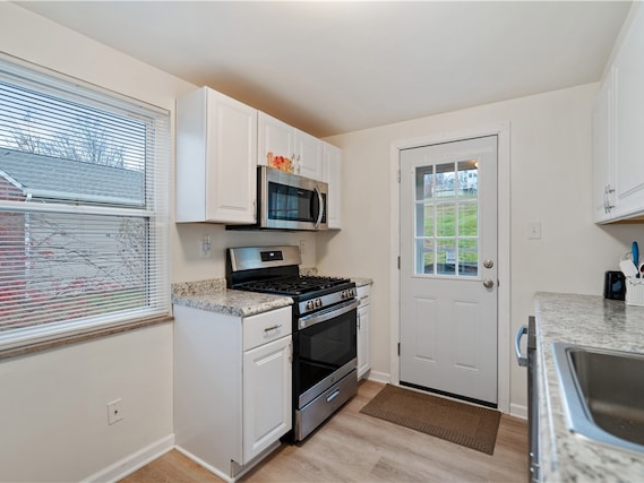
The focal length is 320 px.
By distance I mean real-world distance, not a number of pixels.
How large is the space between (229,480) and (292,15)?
2328 mm

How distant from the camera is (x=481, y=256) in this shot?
2.41m

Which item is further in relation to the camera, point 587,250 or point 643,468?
point 587,250

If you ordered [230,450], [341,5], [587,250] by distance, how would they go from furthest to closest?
[587,250] > [230,450] > [341,5]

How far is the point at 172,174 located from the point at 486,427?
2.61 m

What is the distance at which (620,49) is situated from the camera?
4.67ft

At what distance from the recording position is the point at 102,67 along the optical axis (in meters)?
1.74

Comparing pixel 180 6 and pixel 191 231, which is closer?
pixel 180 6

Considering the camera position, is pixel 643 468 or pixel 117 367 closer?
pixel 643 468

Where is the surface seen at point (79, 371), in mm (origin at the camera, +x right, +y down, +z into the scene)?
(-1199, 646, 1639)

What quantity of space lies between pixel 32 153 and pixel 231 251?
3.85ft

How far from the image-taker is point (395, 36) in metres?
1.63

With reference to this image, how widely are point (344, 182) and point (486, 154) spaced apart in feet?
4.04

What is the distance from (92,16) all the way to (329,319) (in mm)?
2061

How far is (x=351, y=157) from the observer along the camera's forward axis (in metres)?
3.05

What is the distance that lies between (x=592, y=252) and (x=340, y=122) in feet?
6.92

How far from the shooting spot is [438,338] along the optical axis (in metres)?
2.58

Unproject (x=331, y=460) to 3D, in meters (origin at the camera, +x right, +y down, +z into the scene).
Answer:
(0.05, 1.25, 1.84)

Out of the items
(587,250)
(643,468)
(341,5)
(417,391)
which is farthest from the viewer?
(417,391)

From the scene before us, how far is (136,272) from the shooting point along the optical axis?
1.92 m

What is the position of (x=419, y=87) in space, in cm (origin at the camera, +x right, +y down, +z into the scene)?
(66, -104, 217)

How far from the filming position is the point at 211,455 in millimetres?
1798

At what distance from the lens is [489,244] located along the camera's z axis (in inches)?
93.8
